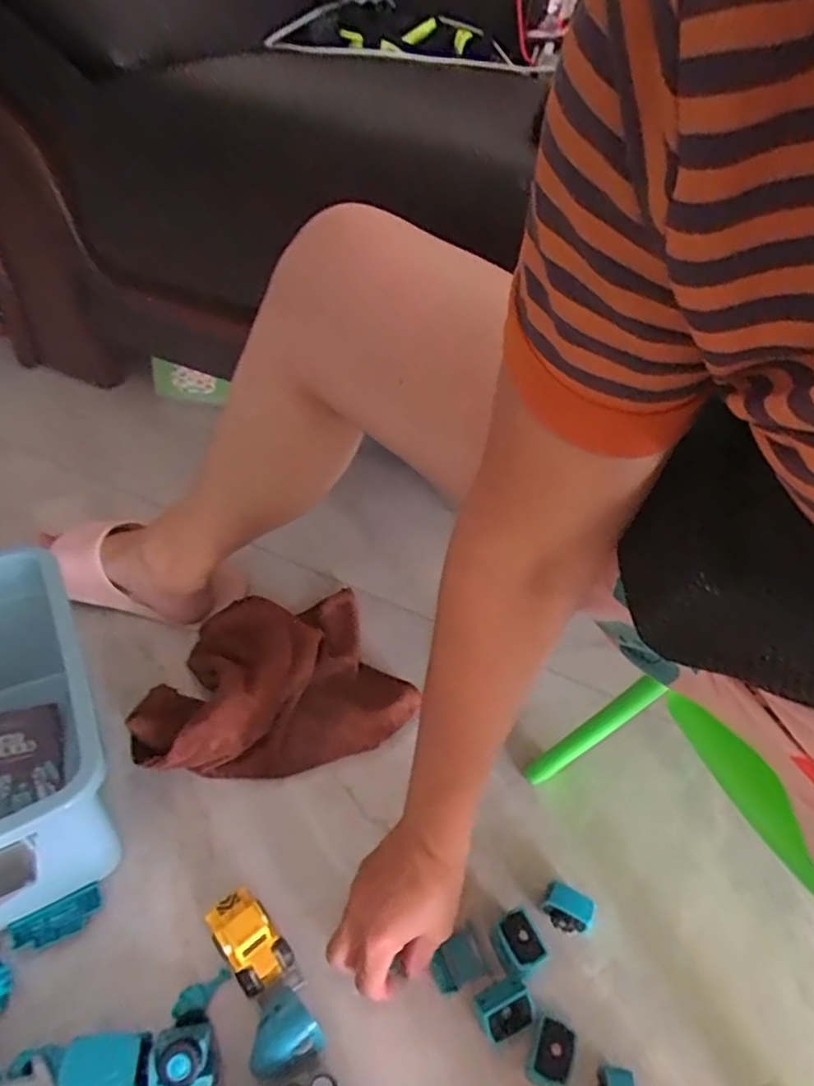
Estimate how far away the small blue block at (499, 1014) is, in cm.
44.3
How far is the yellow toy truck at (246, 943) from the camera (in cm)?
46.1
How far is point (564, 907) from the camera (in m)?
0.481
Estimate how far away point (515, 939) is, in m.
0.455
